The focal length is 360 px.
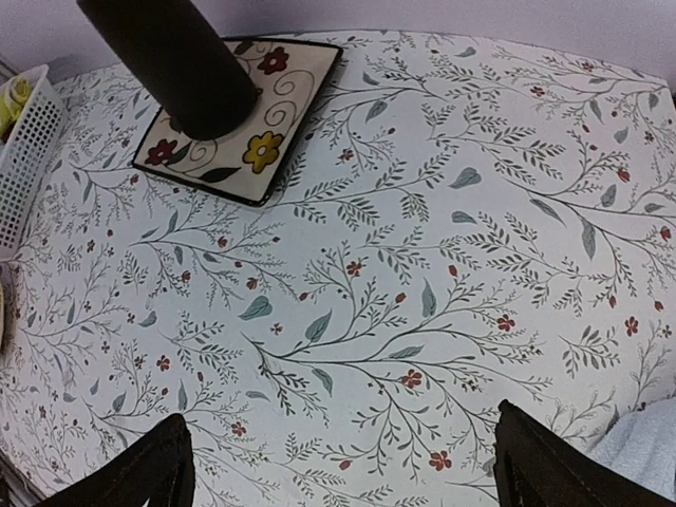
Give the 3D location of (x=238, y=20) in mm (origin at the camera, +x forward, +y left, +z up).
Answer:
(397, 135, 305)

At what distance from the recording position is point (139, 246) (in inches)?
14.57

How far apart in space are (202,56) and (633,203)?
1.420 feet

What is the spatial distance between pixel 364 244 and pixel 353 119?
135 millimetres

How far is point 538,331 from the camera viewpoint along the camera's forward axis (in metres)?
0.265

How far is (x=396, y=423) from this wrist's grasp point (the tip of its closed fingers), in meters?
0.203

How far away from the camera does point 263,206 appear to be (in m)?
0.348

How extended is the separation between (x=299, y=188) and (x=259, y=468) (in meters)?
0.267

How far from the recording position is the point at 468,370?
27.0cm

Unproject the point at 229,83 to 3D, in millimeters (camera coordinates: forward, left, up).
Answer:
(322, 110, 167)

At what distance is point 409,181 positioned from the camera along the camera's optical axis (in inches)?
12.74

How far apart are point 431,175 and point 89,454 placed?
19.75 inches

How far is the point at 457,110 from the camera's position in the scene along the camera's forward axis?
0.333m

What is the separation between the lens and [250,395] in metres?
0.300

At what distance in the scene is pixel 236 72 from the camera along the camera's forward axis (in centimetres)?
32.5

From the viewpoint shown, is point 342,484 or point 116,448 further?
point 116,448

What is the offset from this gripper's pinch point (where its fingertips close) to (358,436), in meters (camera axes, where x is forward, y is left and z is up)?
(0.180, -0.014, -0.102)

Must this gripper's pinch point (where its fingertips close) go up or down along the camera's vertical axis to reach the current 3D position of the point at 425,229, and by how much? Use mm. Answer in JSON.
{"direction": "up", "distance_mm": 71}

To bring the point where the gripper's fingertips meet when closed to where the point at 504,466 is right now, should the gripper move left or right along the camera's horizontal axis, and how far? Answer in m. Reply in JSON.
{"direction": "right", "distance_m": 0.047}

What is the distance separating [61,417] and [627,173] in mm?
720

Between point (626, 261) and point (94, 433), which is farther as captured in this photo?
point (94, 433)

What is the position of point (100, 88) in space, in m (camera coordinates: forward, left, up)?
(0.487, 0.415, 0.283)

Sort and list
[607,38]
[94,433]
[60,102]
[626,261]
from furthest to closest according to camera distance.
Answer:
[60,102]
[94,433]
[607,38]
[626,261]

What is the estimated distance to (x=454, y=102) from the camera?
337 mm

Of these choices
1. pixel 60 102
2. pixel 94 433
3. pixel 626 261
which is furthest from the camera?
pixel 60 102

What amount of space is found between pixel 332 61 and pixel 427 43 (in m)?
0.116

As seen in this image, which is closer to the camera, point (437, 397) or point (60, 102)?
point (437, 397)
